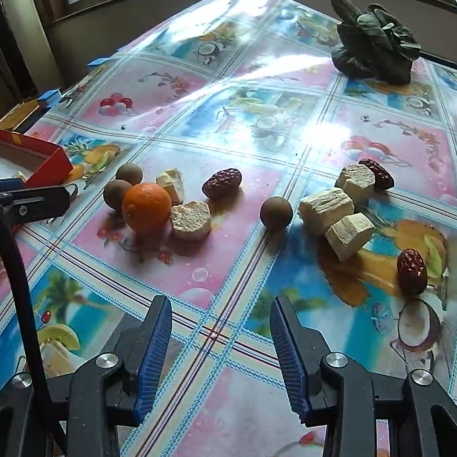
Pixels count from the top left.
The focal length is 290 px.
Let me know the depth of the pale chunk. Use cm. Say it as you would aloud. nineteen centimetres
Which one's nearer, the bench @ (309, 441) or the loose orange? the bench
is the lone brown fruit over 1 centimetre wide
True or false? true
How wide do my fingers need to spread to hold the pale chunk? Use cm. Say it as you would aloud. three centimetres
How distant is the loose orange @ (147, 207) from the bench? Use cm. Say it as you would aloud. sixteen centimetres
Let me know the depth of the dark leafy plant. Use cm. Say it as you would aloud. twenty-nine centimetres
